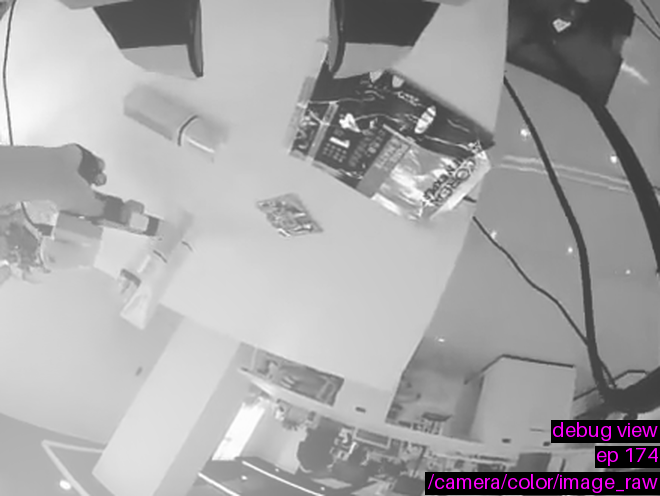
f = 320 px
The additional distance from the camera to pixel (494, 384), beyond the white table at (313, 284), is 160.3 centimeters.
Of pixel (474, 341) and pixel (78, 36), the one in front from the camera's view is pixel (78, 36).
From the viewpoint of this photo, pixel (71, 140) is 39.4 centimeters away.
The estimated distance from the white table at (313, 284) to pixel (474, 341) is 215.5 centimeters.
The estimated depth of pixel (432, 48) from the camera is 16.4 centimeters.
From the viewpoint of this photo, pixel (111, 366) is 268.6 centimeters away.
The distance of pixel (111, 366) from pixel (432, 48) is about 375.1 centimeters.
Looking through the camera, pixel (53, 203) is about 26.6 centimeters away.
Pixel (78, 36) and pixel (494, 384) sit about 279.9 centimeters from each other.
